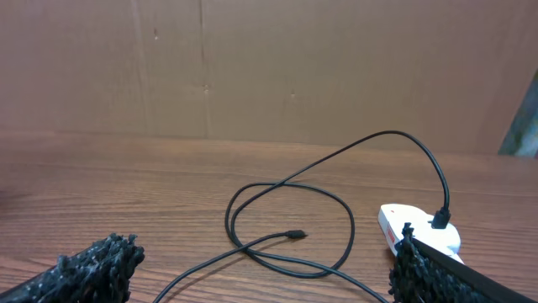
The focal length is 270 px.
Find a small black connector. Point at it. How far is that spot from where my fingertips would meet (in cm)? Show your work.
Where the fingertips would meet: pixel (266, 250), depth ≈ 9.5 cm
Small black connector: pixel (441, 217), depth ≈ 29.0 cm
Ahead = object depth - fingertip depth = 29.0 - 9.5 = 19.5 cm
Right of the fingertips ≈ 18.8 cm
Down from the fingertips ≈ 3.7 cm
Straight-line distance = √(ahead² + right² + down²) = √(19.5² + 18.8² + 3.7²) = 27.3 cm
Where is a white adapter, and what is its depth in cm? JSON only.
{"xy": [397, 214], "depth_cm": 35.9}
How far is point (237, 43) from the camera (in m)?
0.563
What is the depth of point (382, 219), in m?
0.373
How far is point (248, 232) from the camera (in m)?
0.365
